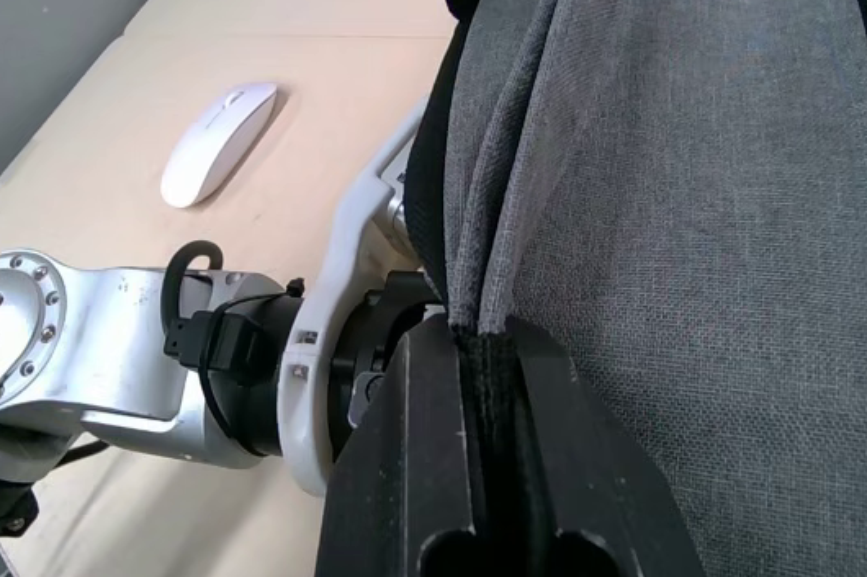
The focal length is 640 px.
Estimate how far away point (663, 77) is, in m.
0.135
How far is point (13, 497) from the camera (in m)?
0.220
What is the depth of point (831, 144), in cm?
12.1
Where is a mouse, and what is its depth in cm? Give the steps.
Position in the image: (228, 128)
Opposite edges: (169, 202), (261, 83)
Apparent size = √((261 - 169)² + (202 - 83)²) = 150 px
Real size ≈ 10.6 cm
Depth = focal length × real size / apparent size = 640 × 10.6 / 150 = 45.2 cm
